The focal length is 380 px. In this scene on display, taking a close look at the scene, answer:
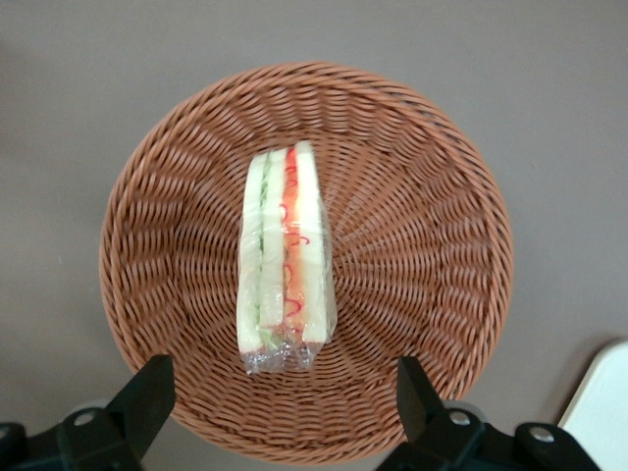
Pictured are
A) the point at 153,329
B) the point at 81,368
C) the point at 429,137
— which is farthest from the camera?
the point at 81,368

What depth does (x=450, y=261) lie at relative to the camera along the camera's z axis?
0.303 m

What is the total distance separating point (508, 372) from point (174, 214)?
319 millimetres

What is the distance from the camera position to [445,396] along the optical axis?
278mm

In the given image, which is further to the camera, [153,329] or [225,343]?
[225,343]

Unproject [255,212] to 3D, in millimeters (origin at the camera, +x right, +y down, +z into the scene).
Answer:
(-39, -18, 244)

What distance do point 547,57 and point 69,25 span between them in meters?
0.374

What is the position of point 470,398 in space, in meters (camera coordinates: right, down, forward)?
(0.139, 0.143, 0.343)

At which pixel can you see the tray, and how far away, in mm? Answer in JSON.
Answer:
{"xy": [602, 412], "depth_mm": 344}

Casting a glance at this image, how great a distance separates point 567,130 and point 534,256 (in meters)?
0.107

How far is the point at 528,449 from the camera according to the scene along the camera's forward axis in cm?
9.0

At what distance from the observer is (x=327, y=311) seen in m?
0.211

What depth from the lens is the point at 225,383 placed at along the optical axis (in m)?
0.314

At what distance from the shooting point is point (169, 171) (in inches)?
10.71

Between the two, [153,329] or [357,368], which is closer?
[153,329]

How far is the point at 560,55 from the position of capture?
298mm

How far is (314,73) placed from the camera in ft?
0.811

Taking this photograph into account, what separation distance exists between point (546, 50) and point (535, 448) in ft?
1.034
